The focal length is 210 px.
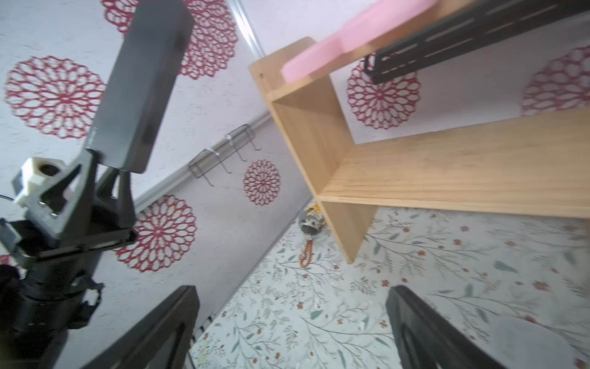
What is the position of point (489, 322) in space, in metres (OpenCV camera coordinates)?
(0.313, 0.210, 0.326)

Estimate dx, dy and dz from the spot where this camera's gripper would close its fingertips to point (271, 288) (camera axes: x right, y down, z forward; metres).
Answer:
(-0.061, 0.239, 0.501)

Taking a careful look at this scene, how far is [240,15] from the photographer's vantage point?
730 millimetres

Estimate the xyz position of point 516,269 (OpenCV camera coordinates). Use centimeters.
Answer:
(39.6, 14.6, 36.3)

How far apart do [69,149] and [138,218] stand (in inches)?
8.19

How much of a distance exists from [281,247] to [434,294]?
44.9cm

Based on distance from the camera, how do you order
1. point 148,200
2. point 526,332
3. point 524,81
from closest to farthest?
point 526,332 < point 524,81 < point 148,200

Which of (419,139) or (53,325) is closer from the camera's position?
(53,325)

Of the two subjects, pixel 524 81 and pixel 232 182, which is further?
pixel 232 182

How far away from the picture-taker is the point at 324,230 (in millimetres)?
682

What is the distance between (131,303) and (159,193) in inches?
11.30

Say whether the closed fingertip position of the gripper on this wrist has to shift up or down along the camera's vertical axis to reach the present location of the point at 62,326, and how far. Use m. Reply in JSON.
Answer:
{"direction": "down", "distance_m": 0.108}

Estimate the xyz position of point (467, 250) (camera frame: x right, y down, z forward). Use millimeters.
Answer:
(362, 135, 426)

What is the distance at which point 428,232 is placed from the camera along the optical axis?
502 mm

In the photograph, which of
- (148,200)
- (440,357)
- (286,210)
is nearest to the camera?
(440,357)

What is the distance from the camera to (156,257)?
59.5cm

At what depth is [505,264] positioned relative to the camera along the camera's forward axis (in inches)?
14.82

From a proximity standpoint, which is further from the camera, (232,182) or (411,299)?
(232,182)

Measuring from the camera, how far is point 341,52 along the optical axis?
195 mm

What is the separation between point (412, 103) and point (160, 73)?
0.586 meters

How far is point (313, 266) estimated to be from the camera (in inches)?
23.12

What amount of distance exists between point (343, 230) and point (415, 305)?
1.452 feet

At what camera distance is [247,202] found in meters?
0.777

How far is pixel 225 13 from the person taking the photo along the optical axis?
0.709m

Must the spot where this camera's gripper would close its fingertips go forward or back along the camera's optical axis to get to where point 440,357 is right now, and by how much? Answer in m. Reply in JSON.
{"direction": "back", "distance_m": 0.026}

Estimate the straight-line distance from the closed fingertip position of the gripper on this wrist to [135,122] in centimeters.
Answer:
24.8

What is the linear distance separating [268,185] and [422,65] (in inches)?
23.71
